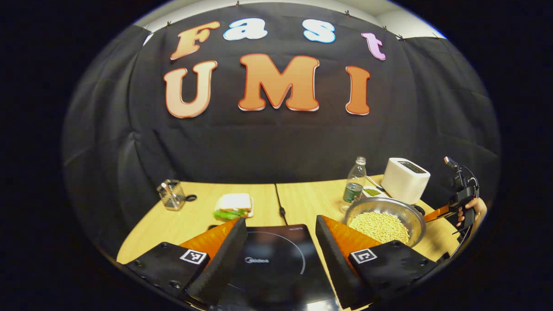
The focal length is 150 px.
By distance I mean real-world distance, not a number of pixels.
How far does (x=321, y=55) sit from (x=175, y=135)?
78.9 cm

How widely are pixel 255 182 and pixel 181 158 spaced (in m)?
0.397

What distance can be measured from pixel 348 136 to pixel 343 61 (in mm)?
399

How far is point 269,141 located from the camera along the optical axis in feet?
1.989

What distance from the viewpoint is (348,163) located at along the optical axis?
63.2 centimetres

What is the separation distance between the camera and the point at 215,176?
0.663 metres

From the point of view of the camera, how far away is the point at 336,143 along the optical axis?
0.605 metres

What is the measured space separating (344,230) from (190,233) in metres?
0.402

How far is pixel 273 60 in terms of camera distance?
0.483 metres

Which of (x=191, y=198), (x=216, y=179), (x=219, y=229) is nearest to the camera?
(x=219, y=229)

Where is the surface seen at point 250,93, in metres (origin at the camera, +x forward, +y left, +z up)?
(0.526, 0.103, 0.279)

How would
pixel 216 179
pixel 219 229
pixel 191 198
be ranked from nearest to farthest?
pixel 219 229 < pixel 191 198 < pixel 216 179

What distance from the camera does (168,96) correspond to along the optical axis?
500 mm

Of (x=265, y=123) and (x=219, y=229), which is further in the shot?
(x=265, y=123)

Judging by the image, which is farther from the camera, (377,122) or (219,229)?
(377,122)

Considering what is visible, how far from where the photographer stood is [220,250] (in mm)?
81

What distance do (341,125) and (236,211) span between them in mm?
549

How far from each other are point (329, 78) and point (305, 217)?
1.996 ft

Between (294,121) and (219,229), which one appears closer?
(219,229)

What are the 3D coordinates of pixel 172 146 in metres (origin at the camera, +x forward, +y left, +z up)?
(0.594, 0.512, 0.051)

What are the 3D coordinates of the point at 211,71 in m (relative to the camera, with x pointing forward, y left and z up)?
(0.484, 0.275, 0.403)

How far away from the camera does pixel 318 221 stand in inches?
5.24

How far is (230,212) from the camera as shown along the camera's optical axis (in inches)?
15.00
